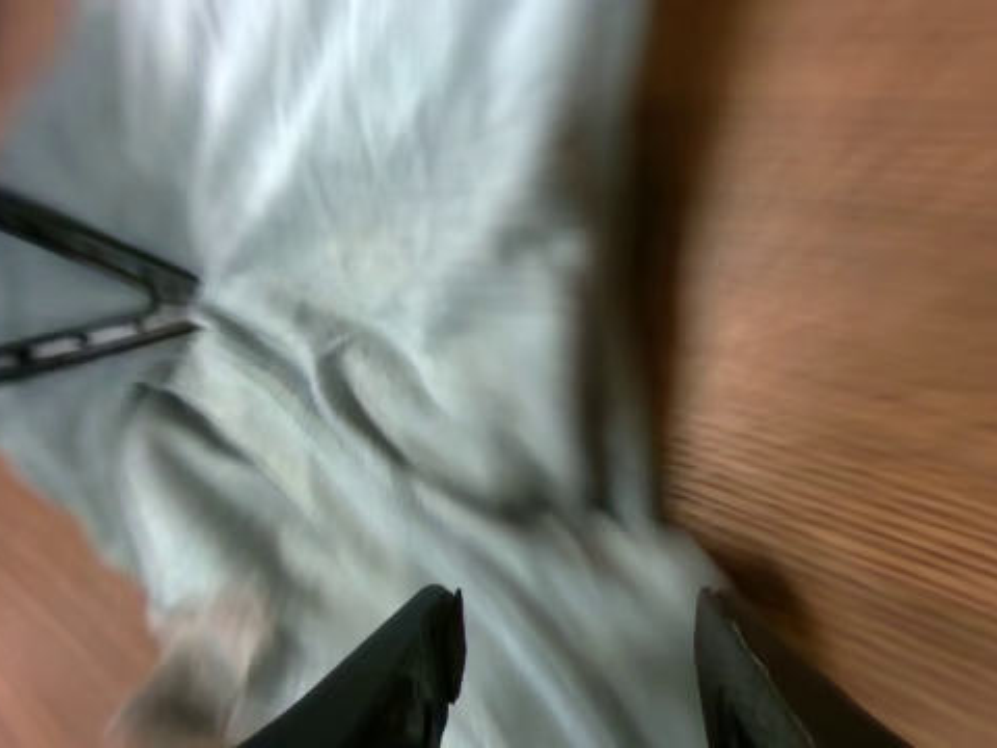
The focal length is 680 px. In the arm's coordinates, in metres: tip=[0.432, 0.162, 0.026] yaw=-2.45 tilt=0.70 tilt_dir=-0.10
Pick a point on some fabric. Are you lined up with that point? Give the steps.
Fabric: pixel (362, 447)
Going straight down, the gripper lands at: (674, 569)
Error right in the image ≈ -0.086 m
Error up in the image ≈ 0.019 m
Image right, in the arm's axes = (cos(yaw), sin(yaw)) = (cos(-2.45), sin(-2.45)) = (-0.770, -0.638)
Image up, in the arm's axes = (-sin(yaw), cos(yaw)) = (0.638, -0.770)
Move = error right × image right + error up × image up = -0.086 × (-0.770, -0.638) + 0.019 × (0.638, -0.770) = (0.078, 0.040) m
Target = tip + move = (0.432, 0.162) + (0.078, 0.040) = (0.510, 0.202) m
Length of the move = √(0.078² + 0.040²) = 0.088 m
Lined up (within 0.02 m)? 0.088 ≥ 0.02, so no
